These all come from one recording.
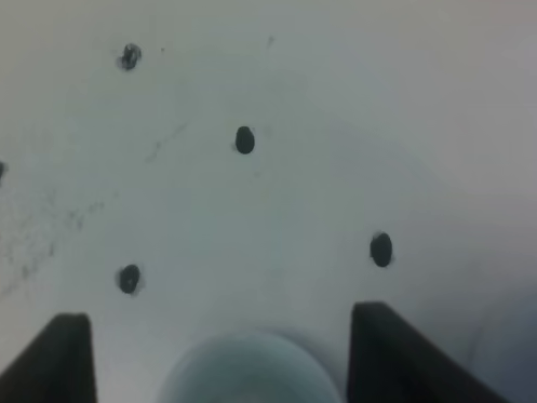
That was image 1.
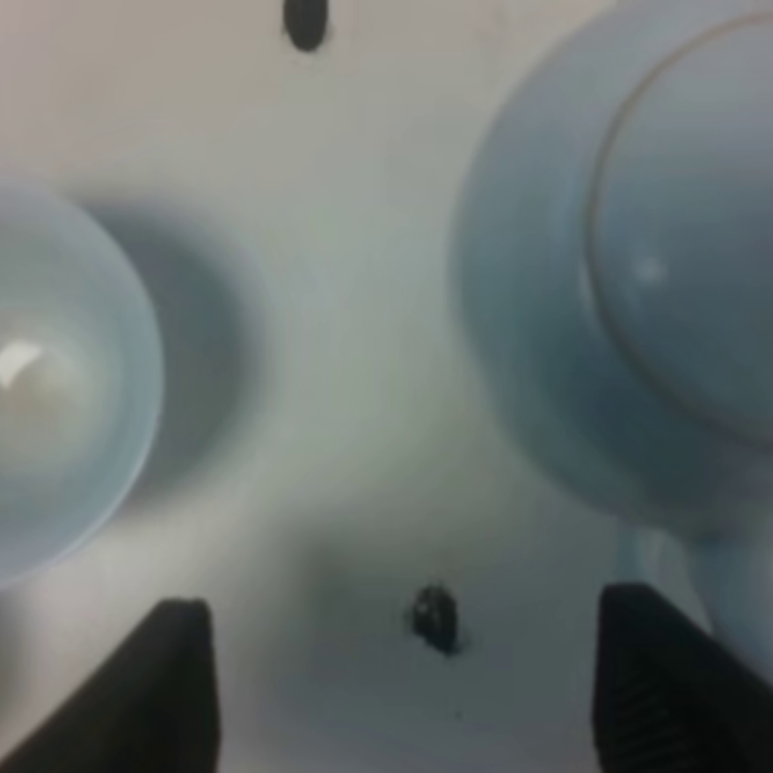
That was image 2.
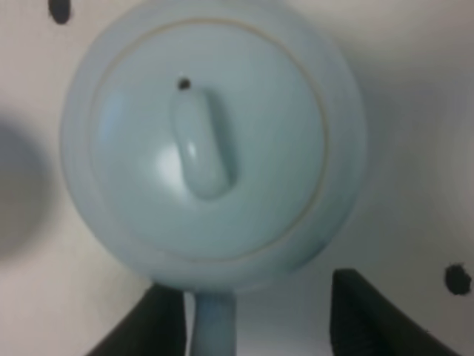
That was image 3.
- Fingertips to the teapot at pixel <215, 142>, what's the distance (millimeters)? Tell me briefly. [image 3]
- I estimate 53 millimeters.
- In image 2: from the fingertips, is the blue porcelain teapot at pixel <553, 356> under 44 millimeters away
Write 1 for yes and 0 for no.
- 0
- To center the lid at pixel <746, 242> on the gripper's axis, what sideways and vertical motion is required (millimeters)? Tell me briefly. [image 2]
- Approximately 63 millimeters to the right and 34 millimeters up.
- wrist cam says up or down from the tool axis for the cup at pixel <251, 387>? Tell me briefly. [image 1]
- I'd say down.
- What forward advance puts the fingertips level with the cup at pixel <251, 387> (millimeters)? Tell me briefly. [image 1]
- Something like 78 millimeters.
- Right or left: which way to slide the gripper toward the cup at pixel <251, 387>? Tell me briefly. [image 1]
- For the cup at pixel <251, 387>, it's right.
